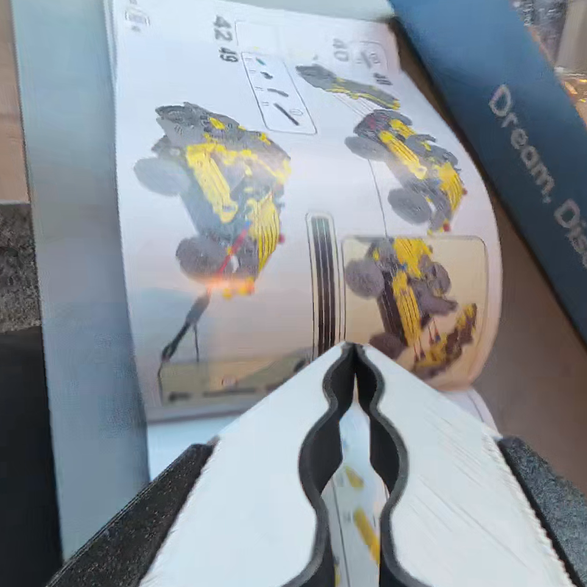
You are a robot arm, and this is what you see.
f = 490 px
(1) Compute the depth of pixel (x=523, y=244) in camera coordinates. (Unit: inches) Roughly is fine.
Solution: ~9 in
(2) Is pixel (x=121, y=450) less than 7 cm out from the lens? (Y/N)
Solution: N
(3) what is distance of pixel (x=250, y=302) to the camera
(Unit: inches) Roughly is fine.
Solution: ~6 in
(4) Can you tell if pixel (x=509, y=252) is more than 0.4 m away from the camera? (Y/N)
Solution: N
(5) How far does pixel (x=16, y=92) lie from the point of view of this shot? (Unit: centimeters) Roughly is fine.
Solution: ~105 cm
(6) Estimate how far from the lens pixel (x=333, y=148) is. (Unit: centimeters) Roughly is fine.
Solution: ~20 cm
